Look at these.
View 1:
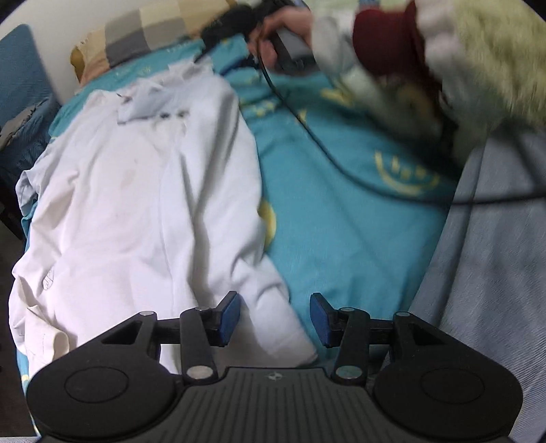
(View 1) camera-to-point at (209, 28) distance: 269 mm
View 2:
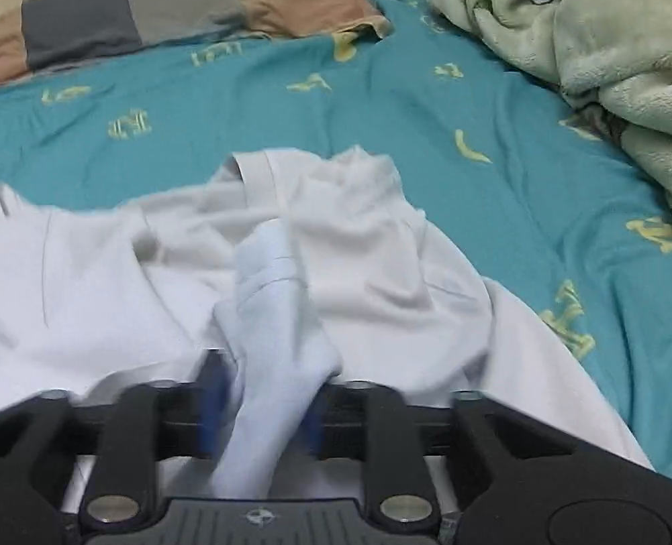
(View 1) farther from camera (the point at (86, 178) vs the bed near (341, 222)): the point at (86, 178)
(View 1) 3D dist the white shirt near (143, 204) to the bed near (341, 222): 194 mm
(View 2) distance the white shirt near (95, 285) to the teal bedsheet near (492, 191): 297 mm
